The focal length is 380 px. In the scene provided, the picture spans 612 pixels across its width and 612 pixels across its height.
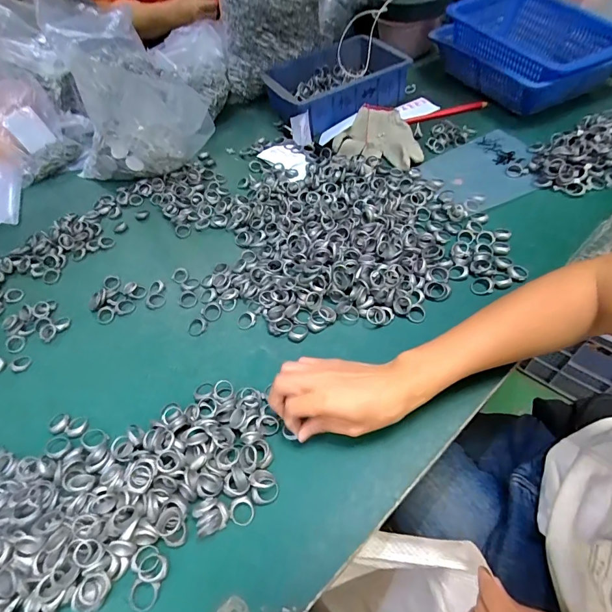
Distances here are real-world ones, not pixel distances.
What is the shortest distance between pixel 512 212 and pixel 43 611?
2.152ft

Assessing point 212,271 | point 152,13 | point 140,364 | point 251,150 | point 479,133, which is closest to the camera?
point 140,364

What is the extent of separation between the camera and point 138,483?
351 millimetres

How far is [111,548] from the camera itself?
326 mm

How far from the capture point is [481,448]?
0.51 meters

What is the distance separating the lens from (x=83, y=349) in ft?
1.58

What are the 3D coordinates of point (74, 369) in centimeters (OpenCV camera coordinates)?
(-28.1, 7.8, 46.5)

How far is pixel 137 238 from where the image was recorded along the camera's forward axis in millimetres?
608

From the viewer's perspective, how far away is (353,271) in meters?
0.48

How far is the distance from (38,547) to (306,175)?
0.57 meters

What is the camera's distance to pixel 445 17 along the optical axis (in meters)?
0.80

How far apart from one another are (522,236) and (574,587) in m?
0.37

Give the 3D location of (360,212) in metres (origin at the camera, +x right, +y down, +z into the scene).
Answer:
(0.079, -0.133, 0.548)

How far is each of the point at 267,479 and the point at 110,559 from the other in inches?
5.65

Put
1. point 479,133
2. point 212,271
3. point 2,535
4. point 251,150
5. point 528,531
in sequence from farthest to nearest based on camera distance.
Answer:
1. point 251,150
2. point 479,133
3. point 212,271
4. point 528,531
5. point 2,535

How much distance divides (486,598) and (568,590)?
0.234 ft

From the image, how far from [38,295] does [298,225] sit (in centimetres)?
38.8

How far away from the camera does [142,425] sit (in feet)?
1.33

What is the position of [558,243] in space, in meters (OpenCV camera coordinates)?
(0.320, -0.079, 0.485)

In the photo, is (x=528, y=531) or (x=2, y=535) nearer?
(x=2, y=535)

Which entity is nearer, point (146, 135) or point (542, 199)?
point (542, 199)

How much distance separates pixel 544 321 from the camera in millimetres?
334
